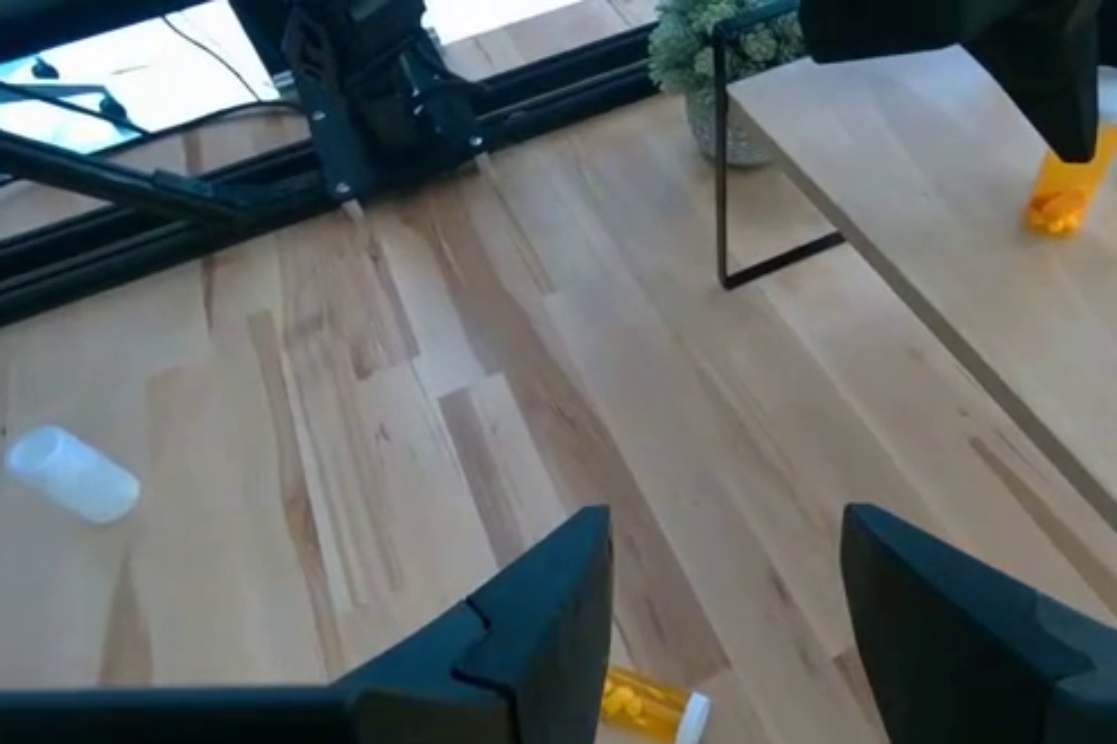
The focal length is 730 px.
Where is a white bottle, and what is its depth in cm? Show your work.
Position in the image: (55, 462)
Edge pixels: (56, 502), (90, 446)
Span in pixels = √((90 - 56)² + (502 - 446)²) = 66 px
Real span ≈ 3.4 cm
Distance from the camera = focal length × real span / span in pixels = 730 × 3.4 / 66 = 37.6 cm
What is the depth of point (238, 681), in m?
0.37
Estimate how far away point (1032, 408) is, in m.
0.26
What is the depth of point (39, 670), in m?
0.38
